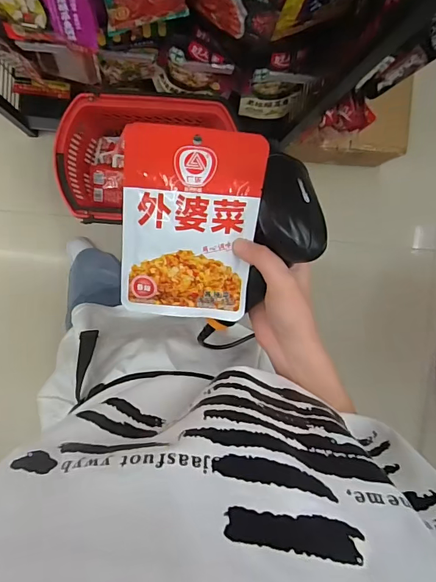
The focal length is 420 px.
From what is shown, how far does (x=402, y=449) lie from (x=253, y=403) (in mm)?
123

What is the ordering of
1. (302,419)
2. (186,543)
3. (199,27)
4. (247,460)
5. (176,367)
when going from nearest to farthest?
(186,543)
(247,460)
(302,419)
(176,367)
(199,27)

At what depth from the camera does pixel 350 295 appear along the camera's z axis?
6.429ft

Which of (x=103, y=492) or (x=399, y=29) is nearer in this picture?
(x=103, y=492)

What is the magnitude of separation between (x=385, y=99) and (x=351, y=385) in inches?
47.22

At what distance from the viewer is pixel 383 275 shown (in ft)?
5.959

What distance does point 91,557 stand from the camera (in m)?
0.205

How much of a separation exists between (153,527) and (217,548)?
0.034 metres

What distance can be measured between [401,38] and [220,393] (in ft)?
1.885

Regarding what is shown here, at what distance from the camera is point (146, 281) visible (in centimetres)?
37.2

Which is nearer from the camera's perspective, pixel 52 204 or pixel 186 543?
pixel 186 543

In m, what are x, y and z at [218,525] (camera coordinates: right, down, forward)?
(-0.001, 0.122, 0.229)

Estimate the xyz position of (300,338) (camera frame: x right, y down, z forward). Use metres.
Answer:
(0.070, 0.040, 0.372)

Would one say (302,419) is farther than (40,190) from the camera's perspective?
No

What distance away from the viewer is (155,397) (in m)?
0.360

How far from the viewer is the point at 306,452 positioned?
29.0 centimetres

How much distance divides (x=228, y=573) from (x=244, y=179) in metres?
0.262

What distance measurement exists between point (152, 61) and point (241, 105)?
0.828ft

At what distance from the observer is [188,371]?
0.444 m

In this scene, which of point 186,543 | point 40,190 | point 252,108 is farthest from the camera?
point 40,190

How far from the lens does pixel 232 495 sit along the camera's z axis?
0.245m

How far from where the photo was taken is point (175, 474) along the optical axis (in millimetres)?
250

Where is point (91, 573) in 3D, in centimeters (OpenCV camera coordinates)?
(-5.9, 12.9, 19.8)
